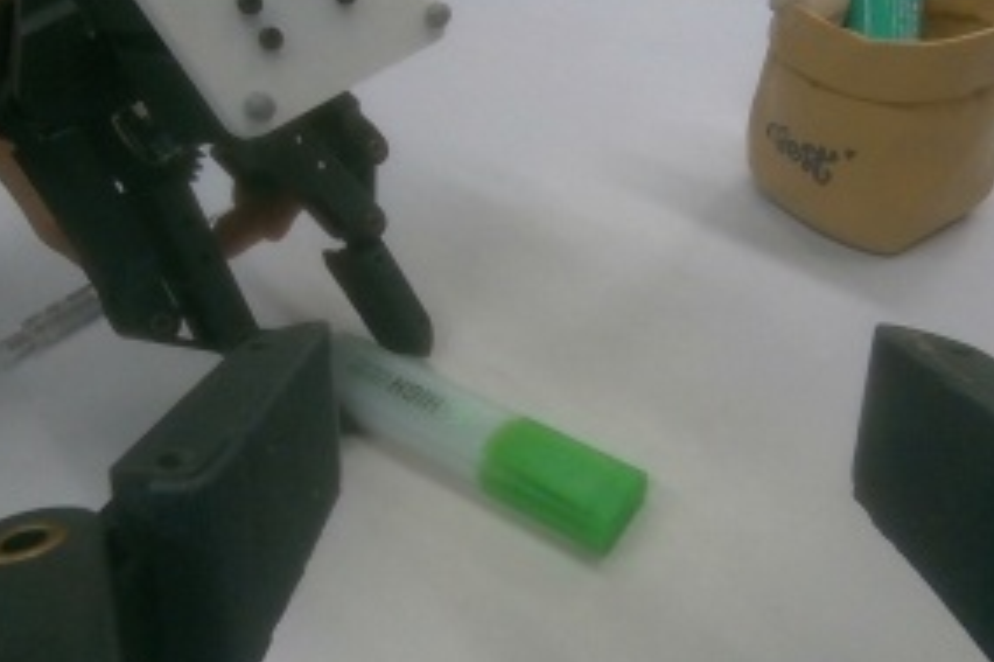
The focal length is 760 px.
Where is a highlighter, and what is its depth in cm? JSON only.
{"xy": [547, 474], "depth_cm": 19.9}
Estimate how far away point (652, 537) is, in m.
0.198
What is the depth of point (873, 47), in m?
0.216
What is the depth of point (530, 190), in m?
0.322
